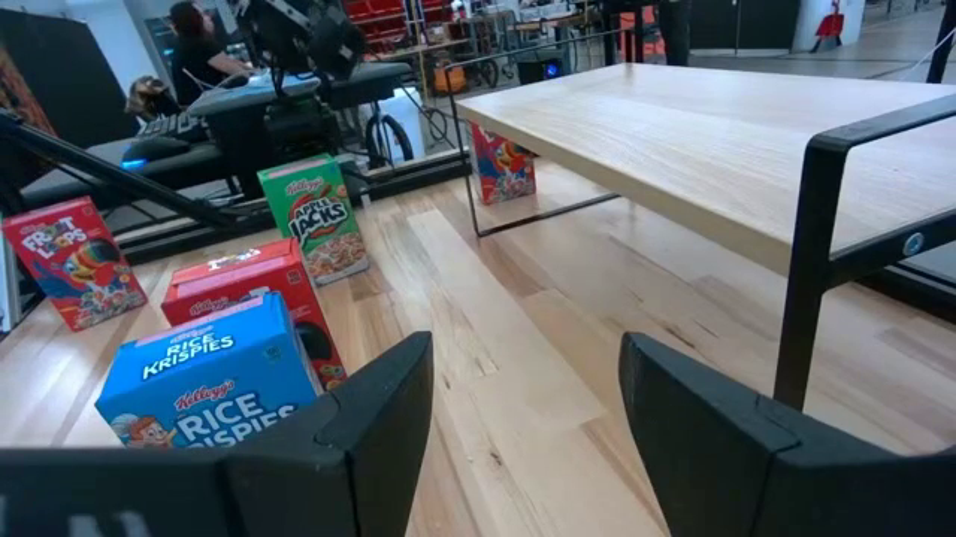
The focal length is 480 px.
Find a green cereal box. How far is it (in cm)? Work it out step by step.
Position in the image: (303, 185)
Opposite edges: (295, 163), (334, 279)
Size in pixels = √((334 - 295)² + (279 - 163)²) = 122 px
Real size ≈ 12.1 cm
Distance = focal length × real size / size in pixels = 480 × 12.1 / 122 = 47.6 cm
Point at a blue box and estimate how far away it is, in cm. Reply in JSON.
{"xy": [211, 379], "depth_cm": 20.4}
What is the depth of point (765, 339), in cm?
32.6
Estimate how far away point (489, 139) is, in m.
0.598
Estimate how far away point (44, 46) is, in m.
3.008
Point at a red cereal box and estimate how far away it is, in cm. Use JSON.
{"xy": [502, 164], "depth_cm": 61.9}
